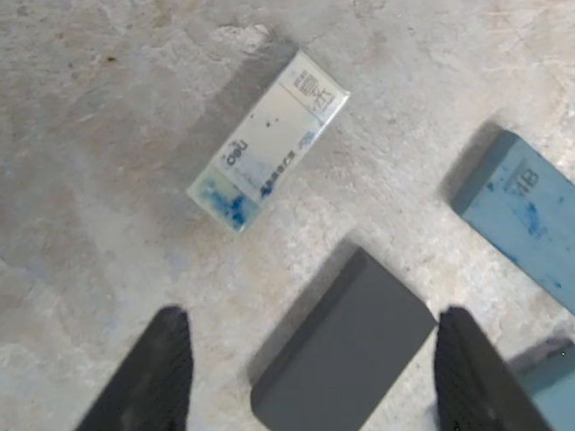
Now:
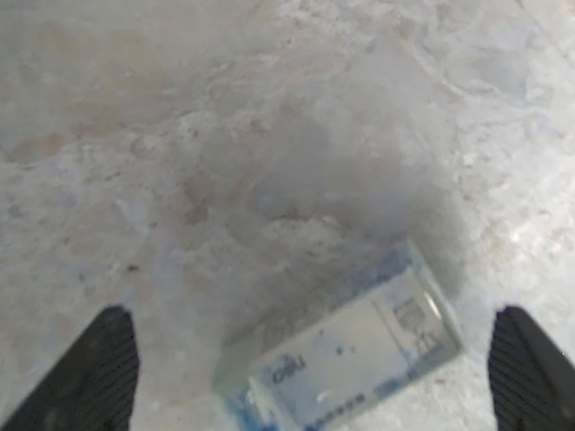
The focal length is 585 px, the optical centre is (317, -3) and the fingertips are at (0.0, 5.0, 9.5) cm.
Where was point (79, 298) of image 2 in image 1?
[67, 81]
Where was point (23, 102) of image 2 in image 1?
out of view
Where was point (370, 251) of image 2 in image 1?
[289, 52]
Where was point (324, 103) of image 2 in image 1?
out of view
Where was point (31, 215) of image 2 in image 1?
[35, 15]
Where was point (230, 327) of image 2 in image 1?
[183, 107]
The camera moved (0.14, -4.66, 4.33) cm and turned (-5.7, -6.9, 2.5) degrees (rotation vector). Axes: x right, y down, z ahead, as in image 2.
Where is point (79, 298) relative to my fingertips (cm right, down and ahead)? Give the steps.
In image 1: (67, 81)
Lens distortion: small
Corrected for the turn = (67, 81) rotated by (5.7, 6.9, -2.5) degrees = (151, 29)
Disparity in y = 29 - 298 = -269 px
Pixels from centre = 29 - (-3) = 32 px
Depth = (focal length * move down - pixels from centre * move ahead) / disparity = (585 * (-4.66) - 32 * 4.33) / (-269) = (-2726.1 - 138.56) / (-269) = -2864.66 / (-269) = 10.6 cm
Right of the camera: about -4.3 cm
Down from the camera: about 5.1 cm
From the fingertips = (right, down, depth) - fingertips = (-4.3, 5.1, 10.6) - (0.0, 5.0, 9.5) = (-4.3, 0.1, 1.1) cm
Between the fingers? maybe
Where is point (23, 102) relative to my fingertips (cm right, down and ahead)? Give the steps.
In image 1: out of view, so can't triangulate
Depth: about 10.9 cm
Right of the camera: about -5.5 cm
Down from the camera: about 1.8 cm
From the fingertips = (right, down, depth) - fingertips = (-5.5, 1.8, 10.9) - (0.0, 5.0, 9.5) = (-5.5, -3.2, 1.4) cm
Between the fingers? no
